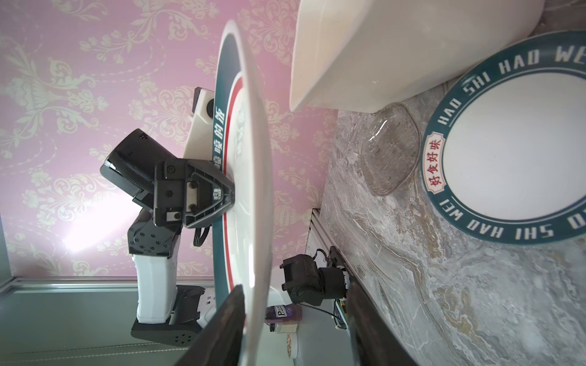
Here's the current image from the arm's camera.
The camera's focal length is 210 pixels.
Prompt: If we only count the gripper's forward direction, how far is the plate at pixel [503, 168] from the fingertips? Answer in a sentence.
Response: The approach depth from the fingertips to the plate at pixel [503, 168] is about 12.6 centimetres.

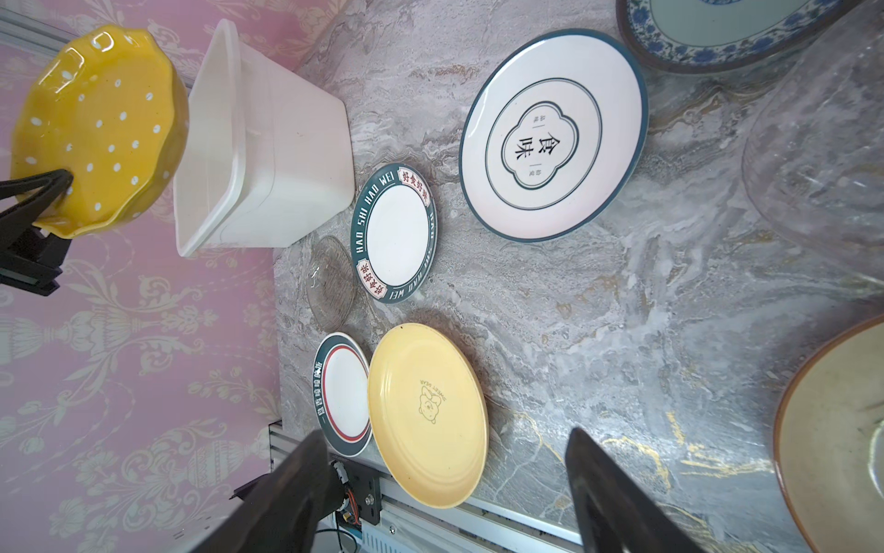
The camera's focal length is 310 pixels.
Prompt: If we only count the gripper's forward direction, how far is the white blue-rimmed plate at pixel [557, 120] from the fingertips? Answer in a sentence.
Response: The approach depth from the fingertips to the white blue-rimmed plate at pixel [557, 120] is about 26.2 centimetres.

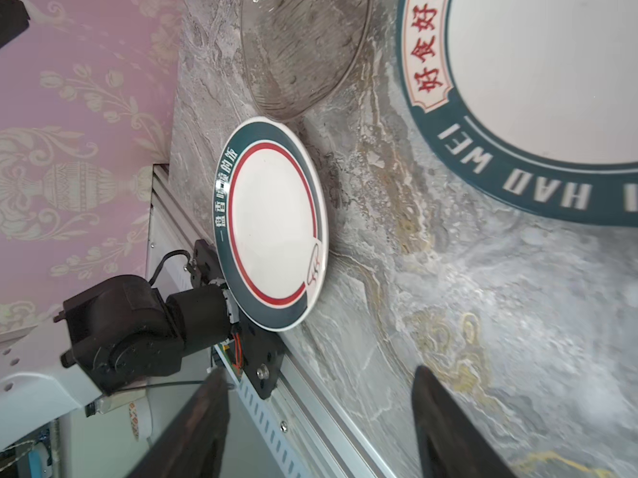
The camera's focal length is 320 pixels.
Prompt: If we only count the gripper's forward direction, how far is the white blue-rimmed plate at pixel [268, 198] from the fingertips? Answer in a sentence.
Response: The approach depth from the fingertips to the white blue-rimmed plate at pixel [268, 198] is about 22.2 centimetres.

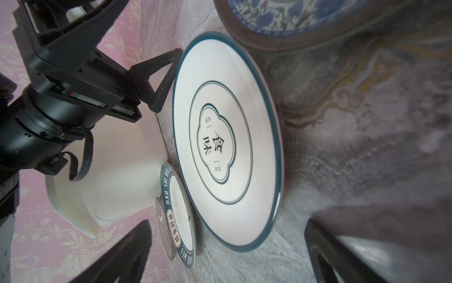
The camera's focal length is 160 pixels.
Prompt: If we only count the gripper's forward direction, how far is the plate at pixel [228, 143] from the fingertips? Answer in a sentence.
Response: The approach depth from the fingertips to the plate at pixel [228, 143] is about 6.5 centimetres.

